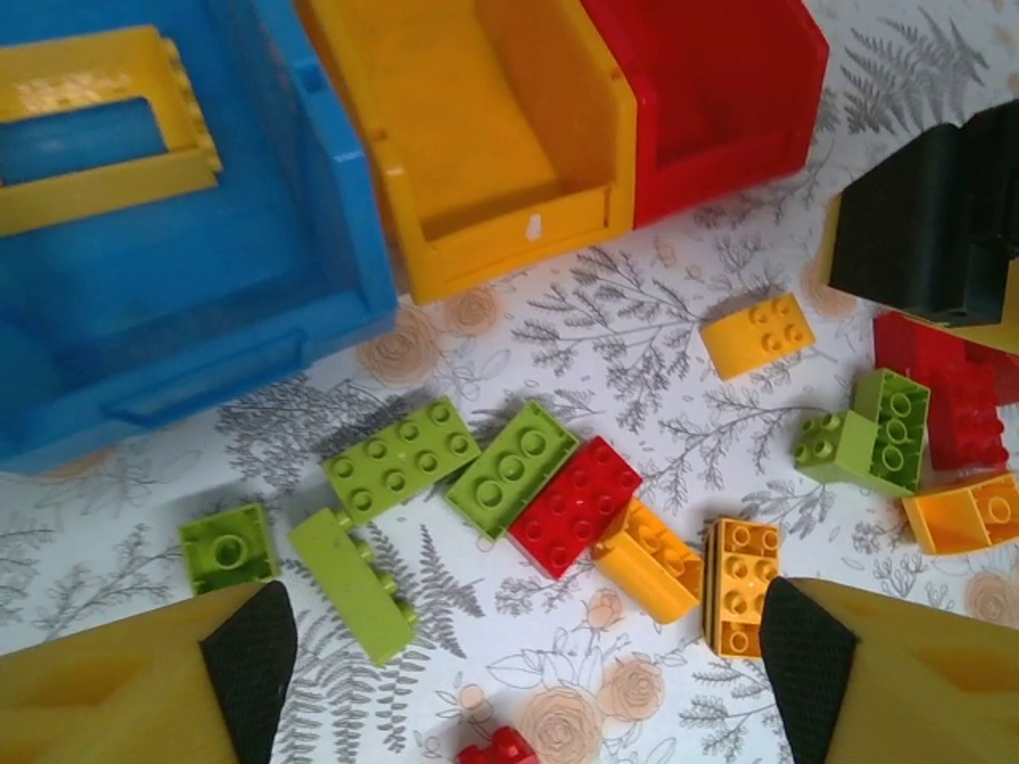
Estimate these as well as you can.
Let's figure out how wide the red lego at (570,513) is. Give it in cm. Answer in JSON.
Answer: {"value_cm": 3.4}
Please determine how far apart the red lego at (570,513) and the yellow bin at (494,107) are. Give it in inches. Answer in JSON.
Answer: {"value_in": 9.0}
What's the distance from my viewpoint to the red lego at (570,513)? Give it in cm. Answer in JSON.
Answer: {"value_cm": 28.4}
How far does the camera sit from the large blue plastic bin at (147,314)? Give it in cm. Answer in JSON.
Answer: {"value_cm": 27.9}
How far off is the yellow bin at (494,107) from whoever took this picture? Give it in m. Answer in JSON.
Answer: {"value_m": 0.348}
